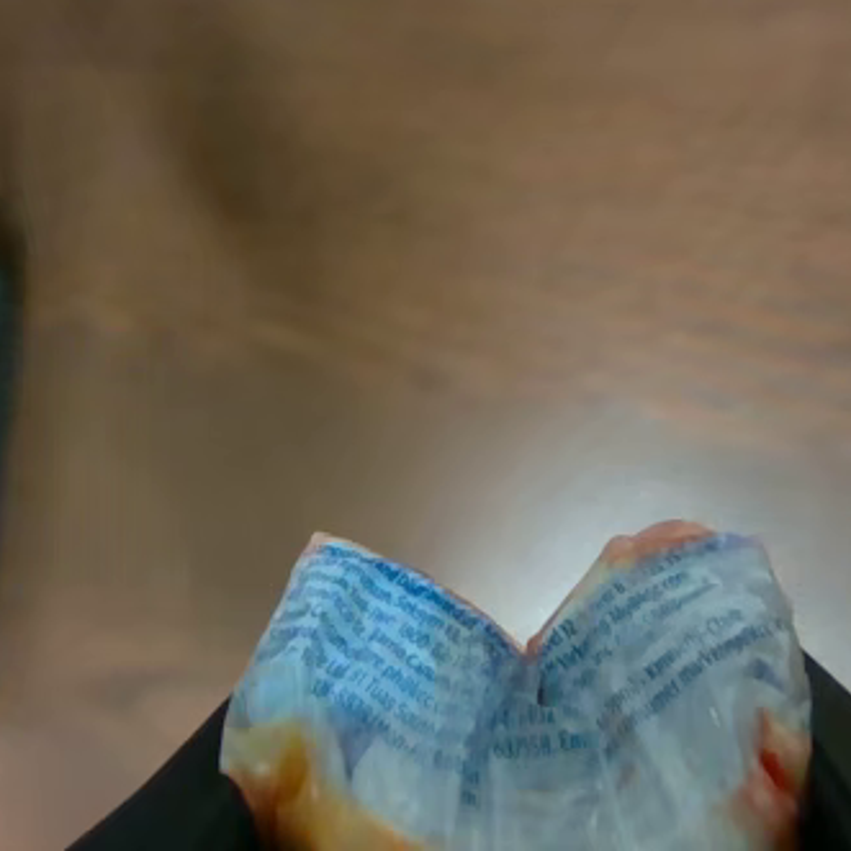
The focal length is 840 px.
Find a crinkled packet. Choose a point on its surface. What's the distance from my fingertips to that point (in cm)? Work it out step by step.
Where the fingertips would meet: at (507, 691), depth ≈ 9.5 cm
Crinkled packet: at (422, 736), depth ≈ 6.9 cm
Ahead = object depth − fingertip depth = 6.9 − 9.5 = -2.6 cm
Right of the fingertips ≈ -0.7 cm
Down from the fingertips ≈ -0.6 cm
Distance = √(ahead² + right² + down²) = √((-2.6)² + (-0.7)² + (-0.6)²) = 2.8 cm
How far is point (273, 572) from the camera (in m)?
0.438
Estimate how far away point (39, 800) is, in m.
0.522
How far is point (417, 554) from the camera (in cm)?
40.7
